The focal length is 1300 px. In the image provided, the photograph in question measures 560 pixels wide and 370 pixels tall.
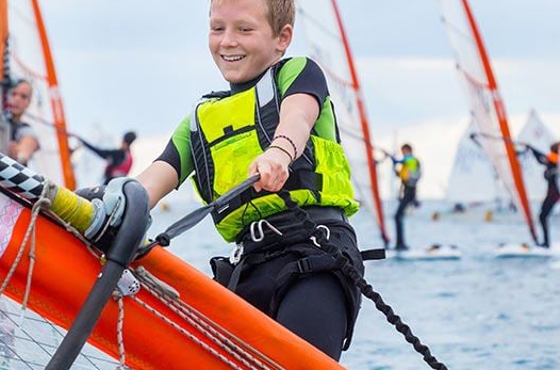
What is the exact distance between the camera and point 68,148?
37.3 feet

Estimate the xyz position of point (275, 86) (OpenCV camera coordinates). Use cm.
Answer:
(-1, -21, 278)

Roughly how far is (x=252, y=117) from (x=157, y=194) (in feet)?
0.91

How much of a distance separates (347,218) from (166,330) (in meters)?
0.64

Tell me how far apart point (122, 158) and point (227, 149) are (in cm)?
1072

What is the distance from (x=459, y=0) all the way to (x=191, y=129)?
61.1 feet

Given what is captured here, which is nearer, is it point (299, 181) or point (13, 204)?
point (13, 204)

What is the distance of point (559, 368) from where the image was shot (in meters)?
7.32

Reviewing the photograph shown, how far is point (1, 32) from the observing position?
9766mm

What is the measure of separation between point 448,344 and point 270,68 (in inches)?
232

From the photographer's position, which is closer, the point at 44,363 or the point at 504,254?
the point at 44,363

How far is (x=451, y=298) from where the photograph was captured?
11.9m

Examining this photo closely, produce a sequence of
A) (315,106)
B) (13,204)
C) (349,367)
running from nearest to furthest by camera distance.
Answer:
(13,204) < (315,106) < (349,367)

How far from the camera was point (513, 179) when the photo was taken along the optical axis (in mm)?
20242

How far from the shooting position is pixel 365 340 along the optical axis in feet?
27.9

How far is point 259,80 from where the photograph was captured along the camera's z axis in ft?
9.25

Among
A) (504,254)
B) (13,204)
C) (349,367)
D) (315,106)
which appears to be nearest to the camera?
(13,204)

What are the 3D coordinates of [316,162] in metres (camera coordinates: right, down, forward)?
(0.08, -0.05, 2.78)

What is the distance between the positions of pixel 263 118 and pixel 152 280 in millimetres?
585

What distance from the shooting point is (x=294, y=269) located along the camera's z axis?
2684mm

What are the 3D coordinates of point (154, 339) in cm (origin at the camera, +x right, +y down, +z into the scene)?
(-23, 28, 234)

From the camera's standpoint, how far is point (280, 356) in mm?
2451
